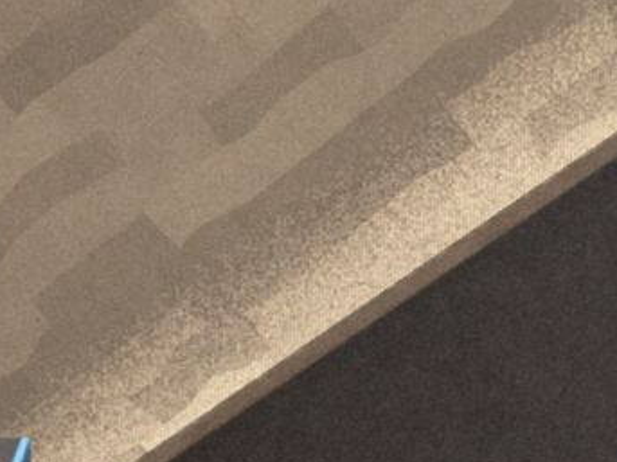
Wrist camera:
What is the distance between the camera and the point at column 337, row 311? Answer in a sentence.
Answer:
It's roughly 12.4 inches from the lens.
What is the distance between the camera and the point at column 456, row 142? Answer in a sentence.
Answer:
It's roughly 11.7 inches from the lens.
What is the distance between the camera and the point at column 427, row 414? Answer in a sentence.
Answer:
It's roughly 33.3 inches from the lens.
What is the distance between the camera and the point at column 544, row 392? Answer in a sentence.
Answer:
It's roughly 30.5 inches from the lens.
What is the distance between the camera and the point at column 491, row 373? Answer in a sentence.
Answer:
It's roughly 32.9 inches from the lens.
What is the distance between the camera and the point at column 601, row 173? Answer in a sentence.
Answer:
It's roughly 38.4 inches from the lens.
Estimate the real-world distance between the point at column 409, row 448 and the point at column 427, row 414. Tell me briefly.
Answer:
Close to 1.4 inches.
What's the z-distance of the point at column 409, row 448 from the camera? Answer in a sentence.
Answer:
That's 32.5 inches.
